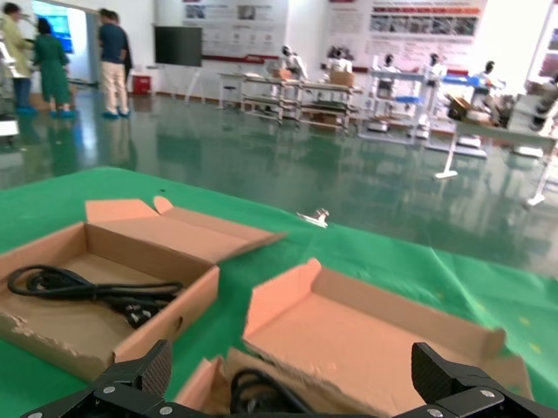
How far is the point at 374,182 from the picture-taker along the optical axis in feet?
10.050

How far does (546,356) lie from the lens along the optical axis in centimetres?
40.8

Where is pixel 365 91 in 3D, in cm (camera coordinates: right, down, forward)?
(123.3, -173.7, 493.8)

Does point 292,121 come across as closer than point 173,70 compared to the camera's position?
Yes

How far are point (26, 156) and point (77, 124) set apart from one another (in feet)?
4.595

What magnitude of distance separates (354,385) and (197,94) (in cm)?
651.8

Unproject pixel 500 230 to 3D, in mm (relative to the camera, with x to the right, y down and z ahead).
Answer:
(1508, 136, 2328)

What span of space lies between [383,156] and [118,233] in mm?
3700

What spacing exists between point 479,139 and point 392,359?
15.401ft

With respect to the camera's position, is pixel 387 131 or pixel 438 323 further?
pixel 387 131

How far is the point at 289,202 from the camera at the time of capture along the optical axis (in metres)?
2.563

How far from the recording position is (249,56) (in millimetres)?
5808

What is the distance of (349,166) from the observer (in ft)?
11.349

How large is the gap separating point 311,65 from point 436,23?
184.9 cm

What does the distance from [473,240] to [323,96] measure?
357.2 centimetres

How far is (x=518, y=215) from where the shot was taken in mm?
2580

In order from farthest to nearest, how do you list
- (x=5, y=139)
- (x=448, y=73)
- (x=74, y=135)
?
(x=448, y=73), (x=74, y=135), (x=5, y=139)

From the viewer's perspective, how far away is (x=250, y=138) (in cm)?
425.5

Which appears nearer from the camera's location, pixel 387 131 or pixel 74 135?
pixel 74 135

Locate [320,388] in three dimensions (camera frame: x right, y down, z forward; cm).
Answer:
(3.6, 16.1, 30.6)

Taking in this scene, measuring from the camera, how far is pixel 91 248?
0.527 metres

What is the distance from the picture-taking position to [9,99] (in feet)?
14.580

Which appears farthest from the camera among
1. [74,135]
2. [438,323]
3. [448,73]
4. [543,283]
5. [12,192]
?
[448,73]
